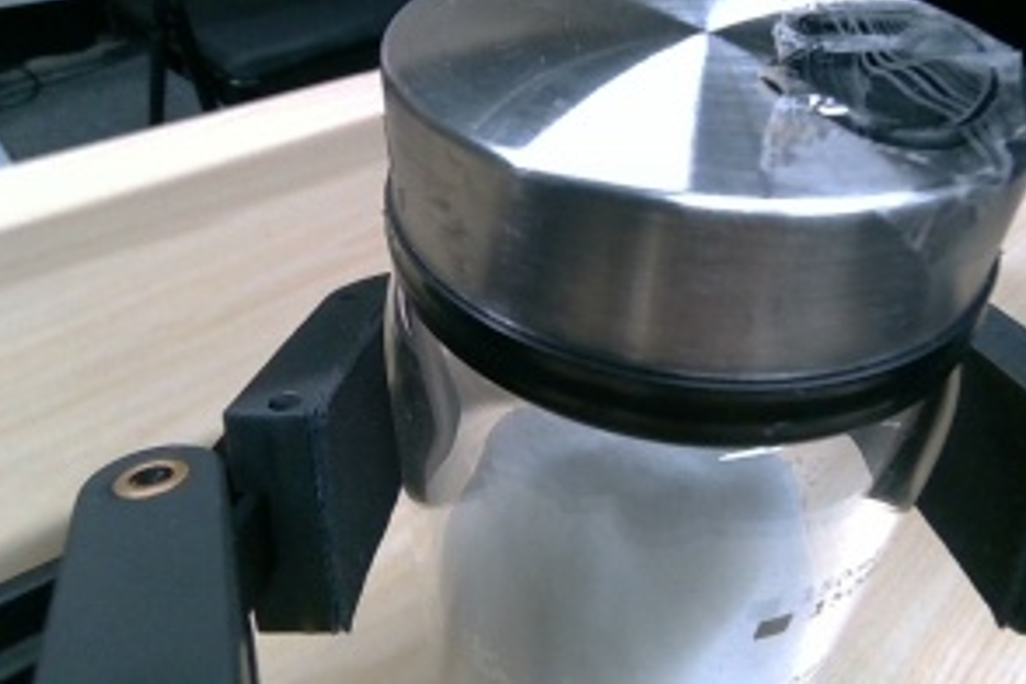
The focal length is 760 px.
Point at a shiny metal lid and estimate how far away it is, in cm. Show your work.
Pixel: (717, 141)
Edges: (388, 142), (1021, 191)
Size in pixels = sqrt((1021 - 388)^2 + (191 - 142)^2) = 635 px
Real size ≈ 4.8 cm
Distance from the camera = focal length * real size / size in pixels = 760 * 4.8 / 635 = 5.7 cm
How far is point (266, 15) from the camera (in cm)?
108.7
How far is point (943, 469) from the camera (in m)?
0.084
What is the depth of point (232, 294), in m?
0.314
